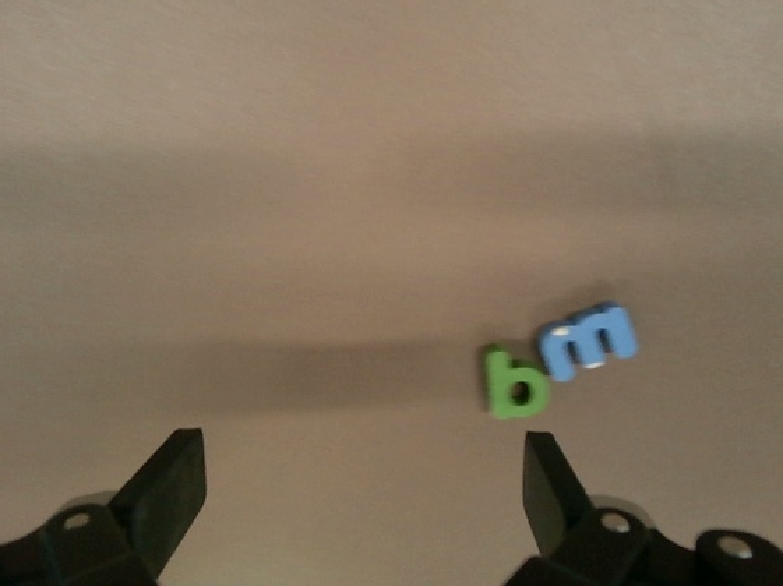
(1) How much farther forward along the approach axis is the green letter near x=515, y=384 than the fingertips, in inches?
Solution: about 2.8 in
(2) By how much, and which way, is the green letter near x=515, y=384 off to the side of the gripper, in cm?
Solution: 6.1 cm to the right
